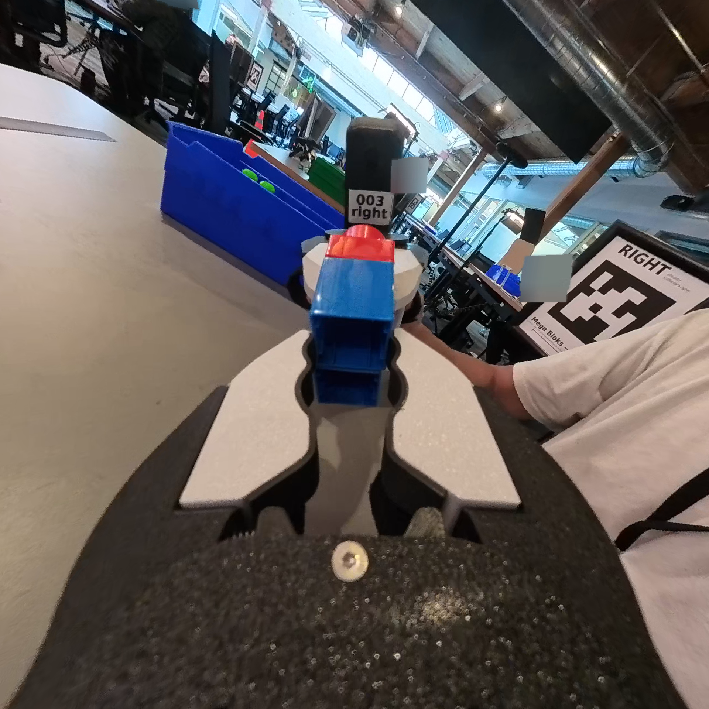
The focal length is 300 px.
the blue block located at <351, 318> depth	0.4 ft
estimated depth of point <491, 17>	9.6 ft
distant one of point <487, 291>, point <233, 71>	point <233, 71>
